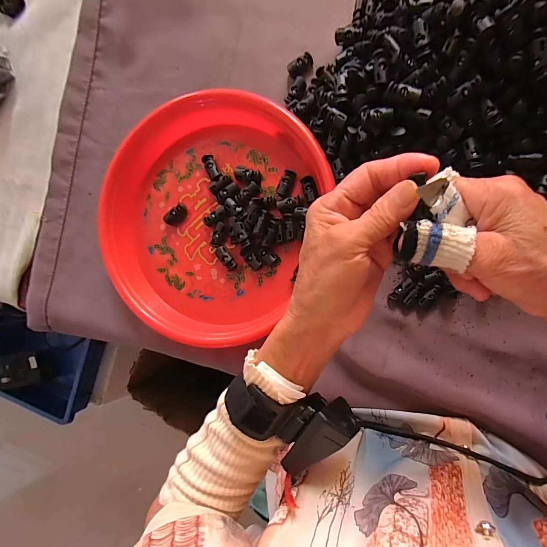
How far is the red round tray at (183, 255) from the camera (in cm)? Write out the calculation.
Edges: (215, 89), (215, 348)
True size ~ 27.6 cm
Size in pixels = 348 - 89 = 259 px
Focal length ~ 330 px
Depth = focal length * true size / size in pixels = 330 * 27.6 / 259 = 35.2 cm
